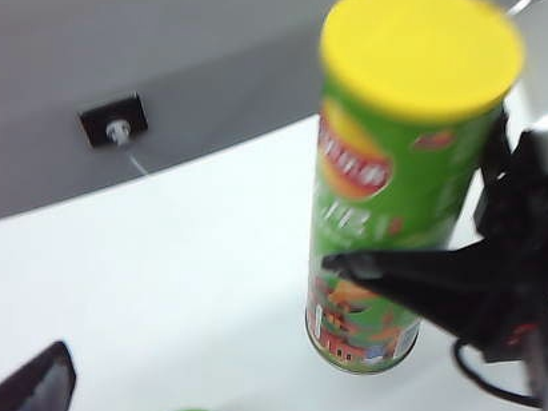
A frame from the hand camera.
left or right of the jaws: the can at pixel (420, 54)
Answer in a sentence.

In the photo, the can at pixel (420, 54) is found to the right of the gripper.

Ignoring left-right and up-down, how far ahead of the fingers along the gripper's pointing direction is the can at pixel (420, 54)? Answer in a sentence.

Measured along the approach axis, the fingertips are short of the can at pixel (420, 54) by 126 millimeters.

